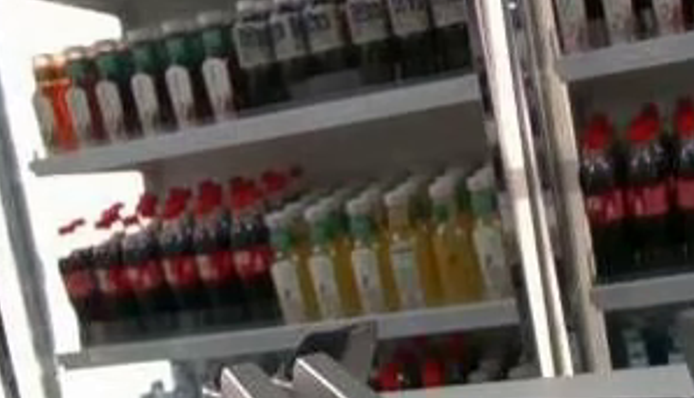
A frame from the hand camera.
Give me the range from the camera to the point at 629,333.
1.27 meters.

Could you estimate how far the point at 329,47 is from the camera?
1.32 meters.

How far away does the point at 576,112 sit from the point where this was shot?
1.39 meters.

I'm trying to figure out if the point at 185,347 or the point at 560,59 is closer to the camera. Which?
The point at 560,59.

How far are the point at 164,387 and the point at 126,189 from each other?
0.49 meters.

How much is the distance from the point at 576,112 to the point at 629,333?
0.42 meters.

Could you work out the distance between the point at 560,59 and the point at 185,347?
0.82 meters.

